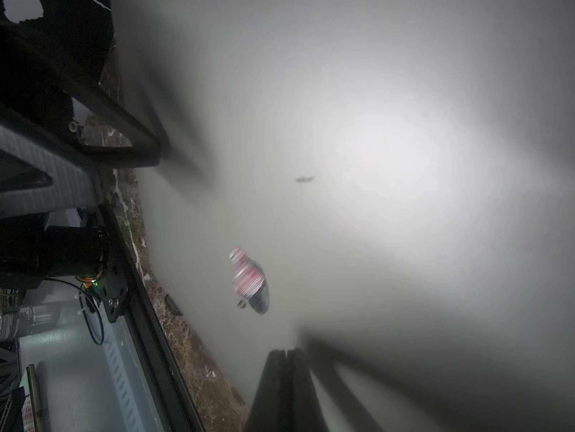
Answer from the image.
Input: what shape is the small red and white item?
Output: like a small bottle
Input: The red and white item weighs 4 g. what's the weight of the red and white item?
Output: 4 g
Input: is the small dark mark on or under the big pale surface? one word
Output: on
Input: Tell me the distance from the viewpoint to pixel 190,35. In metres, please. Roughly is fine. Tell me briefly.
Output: Pixel 190,35 sits 0.10 m from the camera.
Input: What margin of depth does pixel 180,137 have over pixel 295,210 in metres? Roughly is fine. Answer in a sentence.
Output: Along the optical axis, pixel 180,137 is offset behind pixel 295,210 by 0.04 m.
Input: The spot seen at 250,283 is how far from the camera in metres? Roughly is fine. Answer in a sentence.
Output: Seen from the camera, the spot seen at 250,283 lies at a depth of 0.12 m.
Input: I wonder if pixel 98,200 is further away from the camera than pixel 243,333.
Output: no
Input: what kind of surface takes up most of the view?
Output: smooth pale grey-white surface
